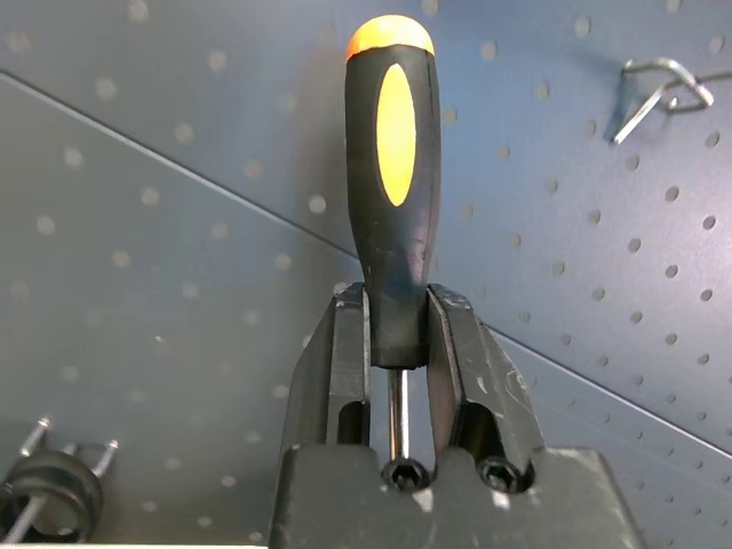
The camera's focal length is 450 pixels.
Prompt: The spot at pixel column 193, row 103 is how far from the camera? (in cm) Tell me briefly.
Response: Around 14.3 centimeters.

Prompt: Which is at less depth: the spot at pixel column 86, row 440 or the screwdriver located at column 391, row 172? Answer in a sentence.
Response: The nearer one is the screwdriver located at column 391, row 172.

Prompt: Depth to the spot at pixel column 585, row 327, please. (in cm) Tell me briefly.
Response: Depth: 19.6 centimeters.

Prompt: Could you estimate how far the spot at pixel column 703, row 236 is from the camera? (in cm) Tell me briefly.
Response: Depth: 19.0 centimeters.

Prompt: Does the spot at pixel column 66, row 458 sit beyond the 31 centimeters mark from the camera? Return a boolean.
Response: False

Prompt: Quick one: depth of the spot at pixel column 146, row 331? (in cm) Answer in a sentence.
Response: The spot at pixel column 146, row 331 sits about 16.7 centimeters away.

